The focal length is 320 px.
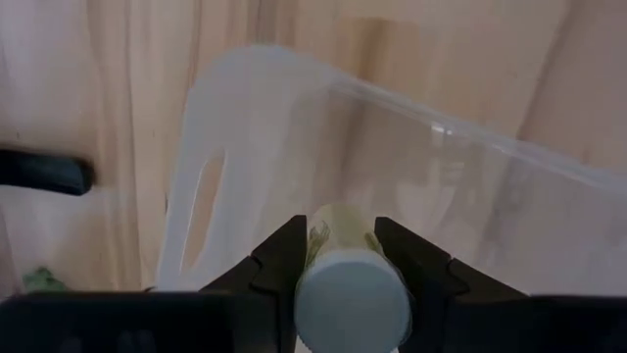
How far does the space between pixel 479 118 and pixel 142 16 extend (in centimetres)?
17.9

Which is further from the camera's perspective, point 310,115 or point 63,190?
point 63,190

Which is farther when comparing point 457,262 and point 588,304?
point 457,262

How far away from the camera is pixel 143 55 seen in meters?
0.171

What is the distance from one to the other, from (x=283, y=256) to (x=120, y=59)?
0.543ft

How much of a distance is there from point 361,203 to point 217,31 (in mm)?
117

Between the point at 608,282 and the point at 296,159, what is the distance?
0.571ft

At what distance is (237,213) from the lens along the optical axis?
0.191 meters

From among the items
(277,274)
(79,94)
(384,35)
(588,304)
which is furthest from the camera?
(79,94)

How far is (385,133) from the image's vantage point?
160 mm

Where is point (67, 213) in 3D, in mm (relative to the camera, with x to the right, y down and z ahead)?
(-171, 23, 216)

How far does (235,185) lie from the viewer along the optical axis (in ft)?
0.607

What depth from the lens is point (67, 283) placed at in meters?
0.237

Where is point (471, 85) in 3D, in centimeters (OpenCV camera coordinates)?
(7.2, -4.4, 14.6)

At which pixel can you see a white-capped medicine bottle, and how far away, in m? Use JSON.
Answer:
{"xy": [350, 290], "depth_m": 0.068}

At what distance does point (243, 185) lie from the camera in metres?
0.184

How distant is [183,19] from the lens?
16.1cm

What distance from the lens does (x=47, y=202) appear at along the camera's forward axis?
21.6 centimetres
